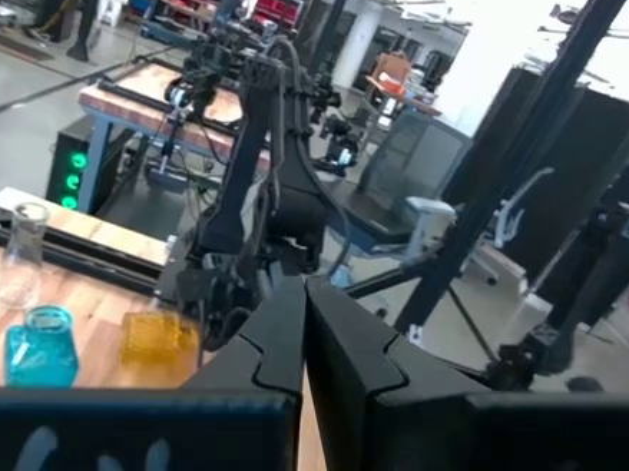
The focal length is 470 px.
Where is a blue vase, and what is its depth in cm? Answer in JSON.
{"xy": [40, 355], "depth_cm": 47.6}
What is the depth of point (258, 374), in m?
0.061
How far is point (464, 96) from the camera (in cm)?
437.7
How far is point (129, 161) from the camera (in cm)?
300.1
